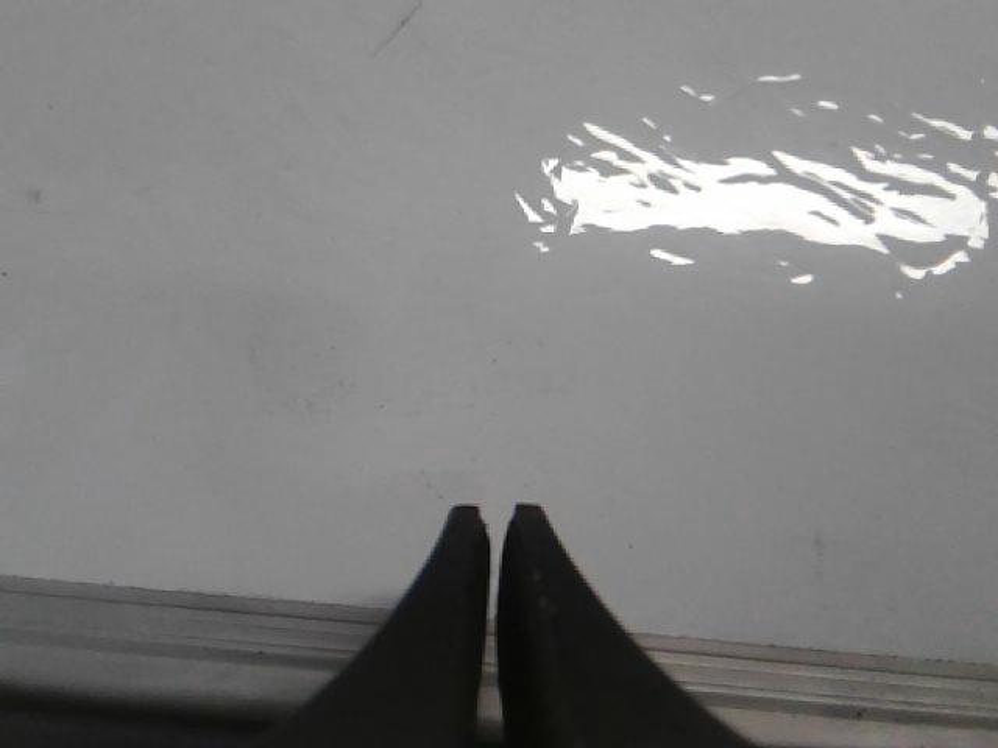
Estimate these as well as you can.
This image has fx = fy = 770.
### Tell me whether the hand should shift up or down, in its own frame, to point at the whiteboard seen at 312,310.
To aim directly at the whiteboard seen at 312,310, the end effector must shift, in its own frame, up.

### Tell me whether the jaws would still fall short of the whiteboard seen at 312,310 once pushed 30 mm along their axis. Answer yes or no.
yes

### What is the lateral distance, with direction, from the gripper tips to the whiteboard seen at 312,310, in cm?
From here, 3.9 cm left.

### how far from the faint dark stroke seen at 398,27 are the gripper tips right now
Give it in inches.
4.9 in.

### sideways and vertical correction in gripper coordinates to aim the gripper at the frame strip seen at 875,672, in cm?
It's 7.4 cm right and 4.2 cm down in the gripper's frame.

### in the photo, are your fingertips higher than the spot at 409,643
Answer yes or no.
Yes.

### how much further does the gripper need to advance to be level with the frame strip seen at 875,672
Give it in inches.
0.8 in ahead.

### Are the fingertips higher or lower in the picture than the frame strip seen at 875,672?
The fingertips are higher in the picture.

